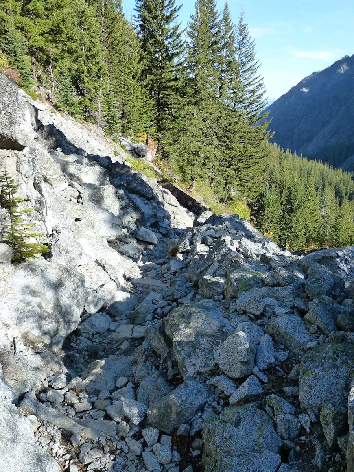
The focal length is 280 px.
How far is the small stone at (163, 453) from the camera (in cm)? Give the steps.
Edge pixels: (163, 445), (164, 464)
True span ~ 21.8 cm
Span in the image = sqrt((164 - 163)**2 + (464 - 445)**2) = 19 px
Distance = focal length * true span / span in the image = 280 * 21.8 / 19 = 321.3 cm
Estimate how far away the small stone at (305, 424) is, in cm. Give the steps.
Edge pixels: (300, 413), (309, 432)
True span ~ 20.8 cm
Span in the image = sqrt((309 - 300)**2 + (432 - 413)**2) = 21 px
Distance = focal length * true span / span in the image = 280 * 20.8 / 21 = 277.3 cm
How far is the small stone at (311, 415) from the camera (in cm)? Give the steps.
Edge pixels: (309, 409), (315, 422)
True span ~ 15.1 cm
Span in the image = sqrt((315 - 309)**2 + (422 - 409)**2) = 14 px
Distance = focal length * true span / span in the image = 280 * 15.1 / 14 = 302.0 cm
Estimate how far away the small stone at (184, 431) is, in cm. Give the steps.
Edge pixels: (177, 430), (189, 430)
True span ~ 14.8 cm
Span in the image = 189 - 177 = 12 px
Distance = focal length * true span / span in the image = 280 * 14.8 / 12 = 345.3 cm
